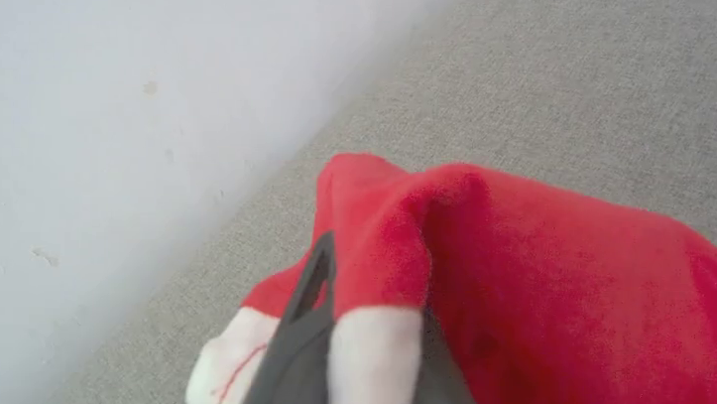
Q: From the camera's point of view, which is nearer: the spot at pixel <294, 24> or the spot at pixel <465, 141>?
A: the spot at pixel <465, 141>
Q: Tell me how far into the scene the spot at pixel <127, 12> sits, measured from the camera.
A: 30.6 cm
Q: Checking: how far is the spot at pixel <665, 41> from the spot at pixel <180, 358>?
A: 30.8 cm
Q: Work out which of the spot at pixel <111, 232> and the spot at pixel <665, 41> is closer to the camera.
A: the spot at pixel <665, 41>
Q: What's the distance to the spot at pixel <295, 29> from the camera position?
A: 40.3 cm
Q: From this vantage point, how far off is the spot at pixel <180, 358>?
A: 22.1 cm
